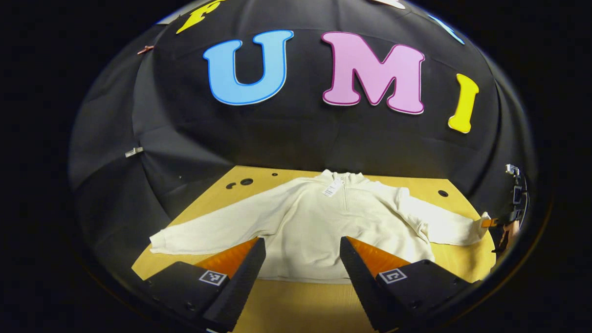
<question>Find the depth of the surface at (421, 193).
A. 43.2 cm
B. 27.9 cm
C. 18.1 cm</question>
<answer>A</answer>
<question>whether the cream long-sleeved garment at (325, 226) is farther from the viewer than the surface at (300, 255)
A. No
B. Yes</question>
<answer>B</answer>
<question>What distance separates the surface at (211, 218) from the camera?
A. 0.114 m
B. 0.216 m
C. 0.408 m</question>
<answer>C</answer>
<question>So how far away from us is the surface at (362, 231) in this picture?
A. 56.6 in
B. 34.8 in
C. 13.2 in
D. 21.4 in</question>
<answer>C</answer>
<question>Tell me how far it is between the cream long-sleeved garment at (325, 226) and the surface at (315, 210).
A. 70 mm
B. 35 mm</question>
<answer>A</answer>
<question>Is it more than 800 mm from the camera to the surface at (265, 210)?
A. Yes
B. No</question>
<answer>B</answer>
